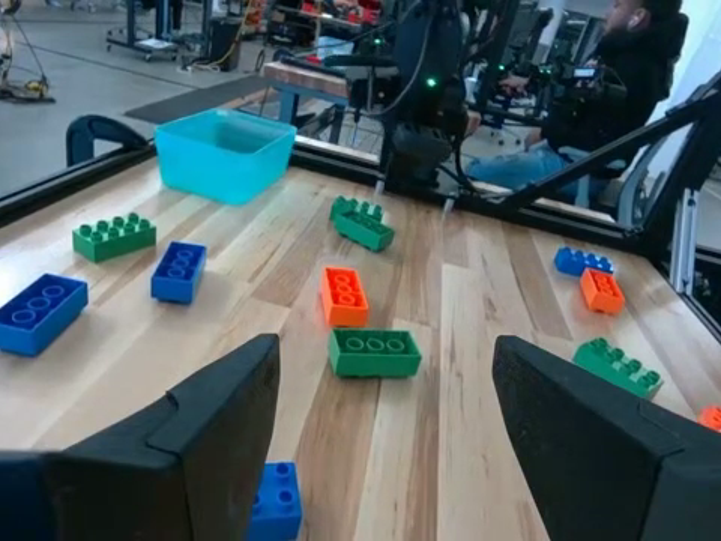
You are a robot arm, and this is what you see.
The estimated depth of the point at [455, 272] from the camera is 55.7 cm.
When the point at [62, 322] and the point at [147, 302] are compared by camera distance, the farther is the point at [147, 302].
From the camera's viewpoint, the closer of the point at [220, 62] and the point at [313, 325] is the point at [313, 325].
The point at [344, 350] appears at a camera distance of 36.3 cm.
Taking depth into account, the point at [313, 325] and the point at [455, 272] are 21.3 cm apart.
